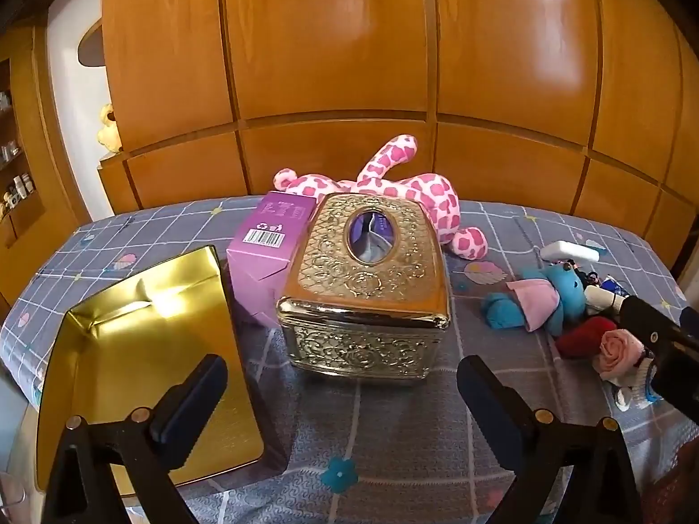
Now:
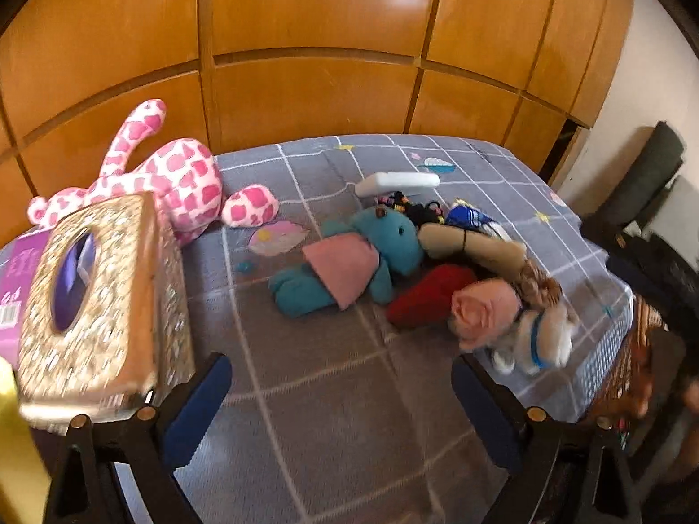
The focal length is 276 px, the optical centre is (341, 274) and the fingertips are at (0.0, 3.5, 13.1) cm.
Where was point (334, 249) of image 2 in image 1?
[532, 287]
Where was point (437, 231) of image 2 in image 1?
[597, 291]
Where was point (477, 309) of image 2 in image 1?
[617, 345]
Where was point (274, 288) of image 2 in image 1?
[488, 303]
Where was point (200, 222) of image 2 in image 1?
[441, 240]
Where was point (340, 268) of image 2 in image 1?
[533, 301]
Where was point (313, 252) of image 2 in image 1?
[517, 286]
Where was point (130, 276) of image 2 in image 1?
[430, 249]
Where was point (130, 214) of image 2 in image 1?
[414, 212]
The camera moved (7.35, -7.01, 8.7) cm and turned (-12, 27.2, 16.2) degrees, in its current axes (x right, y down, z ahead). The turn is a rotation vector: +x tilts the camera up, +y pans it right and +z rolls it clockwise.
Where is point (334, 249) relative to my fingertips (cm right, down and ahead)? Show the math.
Match in image 1: (532, 287)
Lens distortion: too large to triangulate
Depth ~ 24.7 cm
Right of the camera = (x - centre x) * depth / focal length = (334 - 341) * 24.7 / 276 = -0.6 cm
Down from the camera = (y - centre y) * depth / focal length = (249 - 274) * 24.7 / 276 = -2.2 cm
From the fingertips = (right, down, depth) - fingertips = (-0.6, -2.2, 24.7) - (0.0, 3.5, 13.1) = (-0.6, -5.7, 11.6) cm
Between the fingers? no
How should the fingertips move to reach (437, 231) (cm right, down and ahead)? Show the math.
Match in image 1: (597, 291)
Lens distortion: too large to triangulate
Depth ~ 25.3 cm
Right of the camera ~ 9.3 cm
Down from the camera ~ -4.1 cm
From the fingertips = (right, down, depth) - fingertips = (9.3, -4.1, 25.3) - (0.0, 3.5, 13.1) = (9.3, -7.6, 12.2) cm
Between the fingers? no
